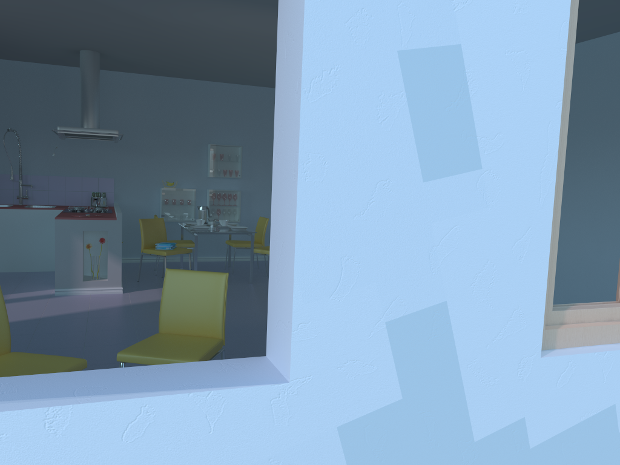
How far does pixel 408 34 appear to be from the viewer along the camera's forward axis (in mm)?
1283

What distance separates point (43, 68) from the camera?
665 cm

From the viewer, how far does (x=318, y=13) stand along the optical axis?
1.20 metres

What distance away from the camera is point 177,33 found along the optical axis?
4.97 metres

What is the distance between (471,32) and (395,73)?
0.24 meters

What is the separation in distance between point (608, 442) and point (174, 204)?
6279 mm

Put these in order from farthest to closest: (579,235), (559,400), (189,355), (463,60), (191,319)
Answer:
(579,235) > (191,319) > (189,355) > (559,400) > (463,60)

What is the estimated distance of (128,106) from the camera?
704 centimetres

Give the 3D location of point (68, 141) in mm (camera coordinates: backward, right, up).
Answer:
(-6829, -3076, 1151)

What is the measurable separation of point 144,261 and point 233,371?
6.32 m

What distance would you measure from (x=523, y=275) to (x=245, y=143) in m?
6.49

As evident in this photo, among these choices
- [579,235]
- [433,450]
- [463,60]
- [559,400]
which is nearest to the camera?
[463,60]

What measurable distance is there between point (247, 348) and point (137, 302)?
1.70 metres

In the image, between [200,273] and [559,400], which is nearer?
[559,400]

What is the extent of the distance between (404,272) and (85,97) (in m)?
5.48

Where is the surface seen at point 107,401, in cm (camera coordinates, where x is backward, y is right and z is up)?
(-112, -42, -35)

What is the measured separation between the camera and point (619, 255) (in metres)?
4.08

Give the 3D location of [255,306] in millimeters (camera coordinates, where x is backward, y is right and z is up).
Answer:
(-5056, -516, -693)

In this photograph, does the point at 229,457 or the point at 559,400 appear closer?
the point at 229,457

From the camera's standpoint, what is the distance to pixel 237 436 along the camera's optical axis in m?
1.23

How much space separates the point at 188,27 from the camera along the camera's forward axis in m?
4.76

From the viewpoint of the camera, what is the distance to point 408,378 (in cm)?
138

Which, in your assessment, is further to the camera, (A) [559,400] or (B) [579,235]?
(B) [579,235]
